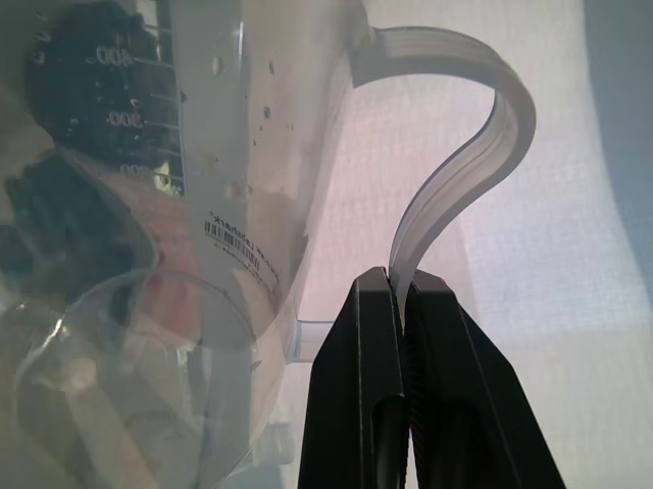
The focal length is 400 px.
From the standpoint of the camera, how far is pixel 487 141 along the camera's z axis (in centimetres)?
7.7

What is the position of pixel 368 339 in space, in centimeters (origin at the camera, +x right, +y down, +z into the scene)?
(0.7, 1.6, 6.7)

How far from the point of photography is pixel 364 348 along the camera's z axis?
6.6cm

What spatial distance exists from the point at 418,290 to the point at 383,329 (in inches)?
0.60

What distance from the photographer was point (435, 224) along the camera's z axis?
7.5 cm

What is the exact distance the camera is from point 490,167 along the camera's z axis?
74 mm

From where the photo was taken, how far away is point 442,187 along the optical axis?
78mm

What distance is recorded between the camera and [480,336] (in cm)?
7.5

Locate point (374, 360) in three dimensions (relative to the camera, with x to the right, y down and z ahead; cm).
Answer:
(0.8, 1.9, 6.6)

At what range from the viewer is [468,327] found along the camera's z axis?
0.075 m

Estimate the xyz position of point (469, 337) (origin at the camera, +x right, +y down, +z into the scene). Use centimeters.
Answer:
(2.7, 1.7, 7.3)

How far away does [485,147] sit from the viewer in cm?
7.7

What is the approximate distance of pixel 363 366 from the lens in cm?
6.5
